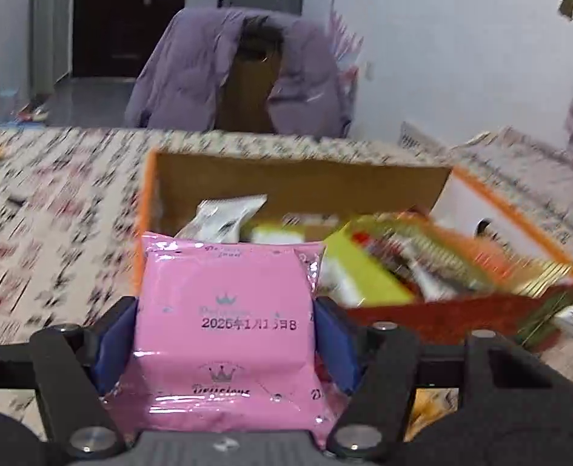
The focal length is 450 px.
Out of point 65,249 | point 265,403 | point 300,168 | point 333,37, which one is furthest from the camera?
point 333,37

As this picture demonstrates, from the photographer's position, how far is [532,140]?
850mm

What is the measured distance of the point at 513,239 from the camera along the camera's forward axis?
38.6 centimetres

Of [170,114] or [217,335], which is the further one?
[170,114]

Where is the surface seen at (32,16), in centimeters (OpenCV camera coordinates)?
(-194.7, -167.8, 283.0)

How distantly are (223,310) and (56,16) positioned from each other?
440.2cm

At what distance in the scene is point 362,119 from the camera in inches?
80.95

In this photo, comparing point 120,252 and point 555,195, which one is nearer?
point 120,252

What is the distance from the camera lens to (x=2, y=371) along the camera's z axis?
0.275 ft

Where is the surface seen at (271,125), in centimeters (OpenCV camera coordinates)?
(-4.0, -30.1, 125.0)

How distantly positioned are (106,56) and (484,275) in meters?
4.727

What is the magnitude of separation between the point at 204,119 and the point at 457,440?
1.198 m

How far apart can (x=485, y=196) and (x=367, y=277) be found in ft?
0.617

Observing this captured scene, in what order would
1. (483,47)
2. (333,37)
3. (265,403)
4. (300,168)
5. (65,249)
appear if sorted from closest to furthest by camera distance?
1. (265,403)
2. (65,249)
3. (300,168)
4. (483,47)
5. (333,37)

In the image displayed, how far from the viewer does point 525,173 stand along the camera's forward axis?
72.4 centimetres

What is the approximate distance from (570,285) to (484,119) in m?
1.082

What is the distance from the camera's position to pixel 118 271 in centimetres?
34.6

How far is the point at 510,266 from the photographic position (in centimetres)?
28.6

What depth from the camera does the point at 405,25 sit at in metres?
1.627

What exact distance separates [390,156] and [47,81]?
11.956 feet

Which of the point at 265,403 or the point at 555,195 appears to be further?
the point at 555,195

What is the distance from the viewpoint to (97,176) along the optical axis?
0.498 meters

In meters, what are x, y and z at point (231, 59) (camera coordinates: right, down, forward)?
(-0.140, -0.464, 1.146)
